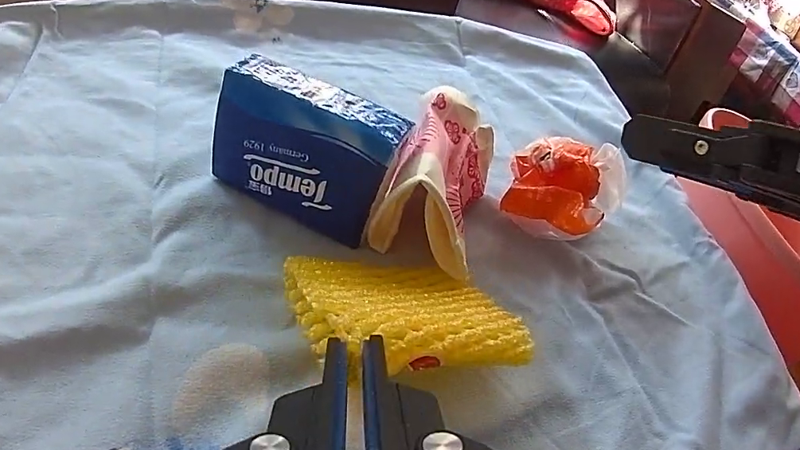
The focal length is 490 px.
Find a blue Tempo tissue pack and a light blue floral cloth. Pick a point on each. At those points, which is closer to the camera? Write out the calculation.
Blue Tempo tissue pack: at (300, 143), depth ≈ 17.9 cm
Light blue floral cloth: at (34, 301), depth ≈ 15.3 cm
Depths: 15.3 < 17.9
Closer to the camera: light blue floral cloth
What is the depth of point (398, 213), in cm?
17.7
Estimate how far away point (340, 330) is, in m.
0.147
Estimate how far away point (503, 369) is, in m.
0.177
